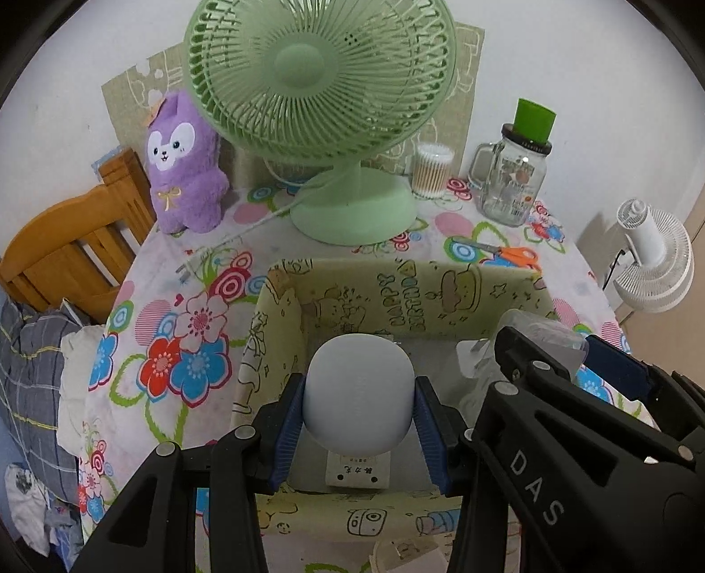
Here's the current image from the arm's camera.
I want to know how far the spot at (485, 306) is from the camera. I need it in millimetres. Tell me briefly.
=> The spot at (485, 306) is at a depth of 196 millimetres.
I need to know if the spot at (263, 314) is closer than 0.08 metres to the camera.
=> no
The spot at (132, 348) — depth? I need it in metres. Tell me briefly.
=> The spot at (132, 348) is at a depth of 0.243 metres.
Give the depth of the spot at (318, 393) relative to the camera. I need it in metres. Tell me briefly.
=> The camera sees the spot at (318, 393) at a depth of 0.105 metres.
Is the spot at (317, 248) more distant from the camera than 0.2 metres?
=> yes
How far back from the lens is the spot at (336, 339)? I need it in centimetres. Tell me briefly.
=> The estimated depth of the spot at (336, 339) from the camera is 12.0 centimetres.
